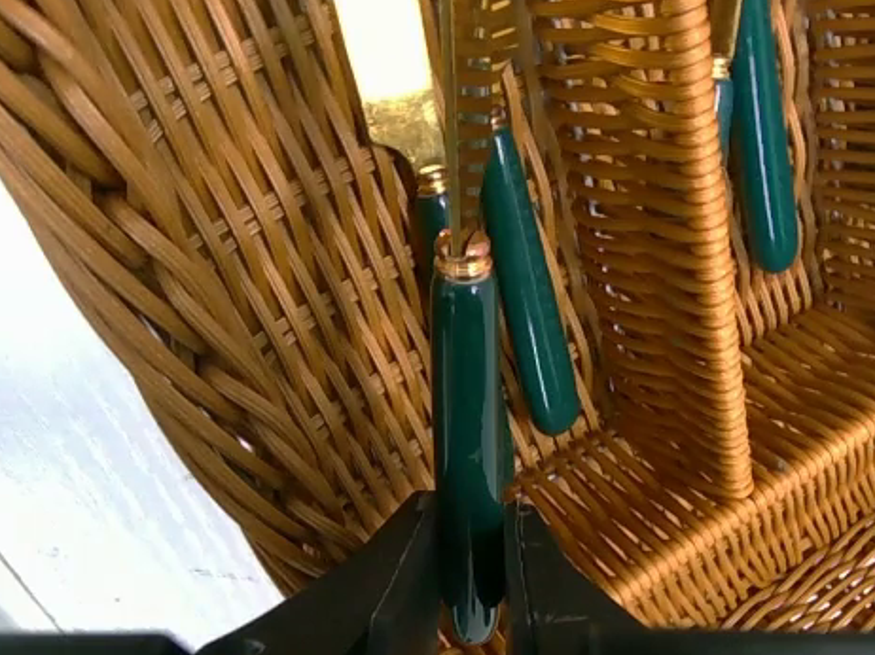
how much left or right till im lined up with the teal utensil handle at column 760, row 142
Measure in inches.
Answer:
Right 2.9 in.
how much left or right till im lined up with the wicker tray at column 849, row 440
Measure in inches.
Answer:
Right 3.9 in.
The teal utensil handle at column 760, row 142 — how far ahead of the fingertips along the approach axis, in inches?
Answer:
3.9 in.
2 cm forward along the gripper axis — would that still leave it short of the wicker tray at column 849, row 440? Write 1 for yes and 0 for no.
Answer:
1
